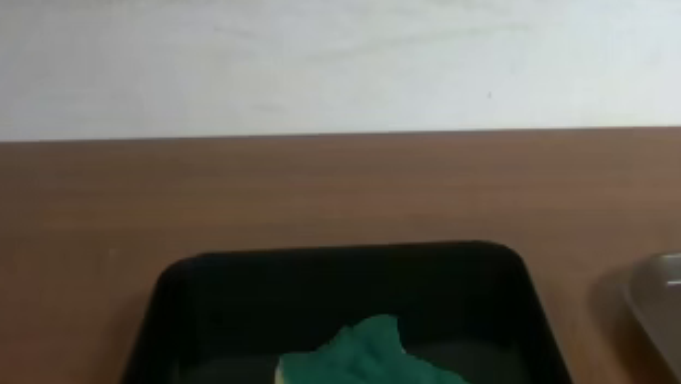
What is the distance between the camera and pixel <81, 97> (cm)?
62.6 centimetres
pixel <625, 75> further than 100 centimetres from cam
no
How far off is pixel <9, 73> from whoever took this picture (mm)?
617 millimetres
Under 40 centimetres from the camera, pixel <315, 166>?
no
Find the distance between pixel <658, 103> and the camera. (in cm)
61.7 centimetres
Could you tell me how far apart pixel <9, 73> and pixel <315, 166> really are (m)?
0.255 metres
